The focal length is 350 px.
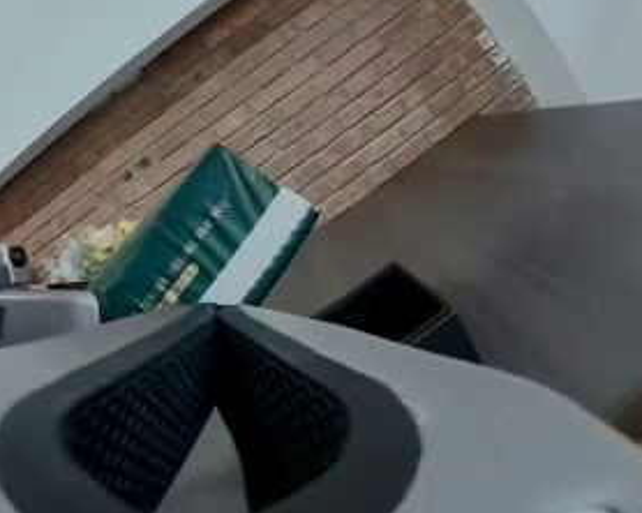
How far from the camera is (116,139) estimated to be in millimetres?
839

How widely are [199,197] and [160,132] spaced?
2.733ft

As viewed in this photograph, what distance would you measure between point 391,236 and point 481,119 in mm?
456

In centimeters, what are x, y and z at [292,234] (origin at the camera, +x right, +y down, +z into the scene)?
(-1.4, -1.1, 17.8)

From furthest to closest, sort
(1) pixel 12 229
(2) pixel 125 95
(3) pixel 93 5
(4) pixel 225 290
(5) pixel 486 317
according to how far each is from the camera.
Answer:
(1) pixel 12 229 → (2) pixel 125 95 → (3) pixel 93 5 → (5) pixel 486 317 → (4) pixel 225 290

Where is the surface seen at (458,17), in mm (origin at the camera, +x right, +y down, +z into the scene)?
(425, -622, 836)

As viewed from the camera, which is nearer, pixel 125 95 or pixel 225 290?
pixel 225 290

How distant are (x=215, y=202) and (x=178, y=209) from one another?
20mm

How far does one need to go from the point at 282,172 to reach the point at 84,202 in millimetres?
614

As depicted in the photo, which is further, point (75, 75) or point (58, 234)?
point (58, 234)

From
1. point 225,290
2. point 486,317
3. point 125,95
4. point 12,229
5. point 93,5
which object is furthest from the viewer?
point 12,229

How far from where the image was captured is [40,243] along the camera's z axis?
921 millimetres

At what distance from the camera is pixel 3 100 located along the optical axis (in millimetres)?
641

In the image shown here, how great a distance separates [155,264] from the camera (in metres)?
0.17

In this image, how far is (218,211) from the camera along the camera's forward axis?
171mm

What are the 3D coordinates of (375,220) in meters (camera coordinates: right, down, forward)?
(0.119, -0.075, 0.791)

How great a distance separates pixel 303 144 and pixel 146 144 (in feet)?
1.46

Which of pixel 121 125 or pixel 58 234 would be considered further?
pixel 58 234

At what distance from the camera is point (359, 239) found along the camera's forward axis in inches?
30.17

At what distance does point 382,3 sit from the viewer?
2.623 ft

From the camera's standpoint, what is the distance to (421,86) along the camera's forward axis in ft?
2.91

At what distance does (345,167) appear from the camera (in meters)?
0.93

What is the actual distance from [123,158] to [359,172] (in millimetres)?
671
